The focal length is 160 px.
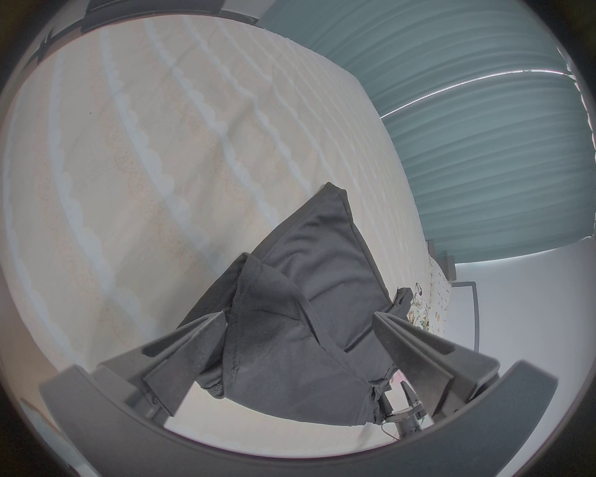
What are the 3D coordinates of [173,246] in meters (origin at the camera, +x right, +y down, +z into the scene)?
(-0.099, 0.006, 0.110)

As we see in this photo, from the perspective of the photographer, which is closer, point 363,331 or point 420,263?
point 363,331

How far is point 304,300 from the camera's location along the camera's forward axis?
0.174 m

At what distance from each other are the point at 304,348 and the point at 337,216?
0.614 feet

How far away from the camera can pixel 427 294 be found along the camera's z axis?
0.918m

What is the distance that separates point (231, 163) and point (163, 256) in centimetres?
11.1

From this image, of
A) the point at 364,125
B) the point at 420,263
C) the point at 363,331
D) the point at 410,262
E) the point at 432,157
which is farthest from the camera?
the point at 432,157

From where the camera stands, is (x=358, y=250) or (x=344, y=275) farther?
(x=358, y=250)

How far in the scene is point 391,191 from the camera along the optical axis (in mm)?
564

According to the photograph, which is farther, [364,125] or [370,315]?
[364,125]

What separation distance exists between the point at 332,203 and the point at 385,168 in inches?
20.00

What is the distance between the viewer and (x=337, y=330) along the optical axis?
0.218m

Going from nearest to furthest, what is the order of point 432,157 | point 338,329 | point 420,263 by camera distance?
point 338,329, point 420,263, point 432,157

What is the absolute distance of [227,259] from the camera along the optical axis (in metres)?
0.140

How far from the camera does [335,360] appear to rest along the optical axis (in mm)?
197

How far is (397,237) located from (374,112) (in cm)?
83.8

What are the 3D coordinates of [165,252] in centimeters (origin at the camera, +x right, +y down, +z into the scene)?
(-10.4, 1.0, 10.5)

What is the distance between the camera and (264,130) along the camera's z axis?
0.617ft

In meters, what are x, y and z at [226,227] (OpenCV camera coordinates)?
(-0.066, -0.011, 0.144)

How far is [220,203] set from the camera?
14.2 centimetres

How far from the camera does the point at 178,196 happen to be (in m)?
0.115

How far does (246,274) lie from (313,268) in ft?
0.290

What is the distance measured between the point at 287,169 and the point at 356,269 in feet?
0.644
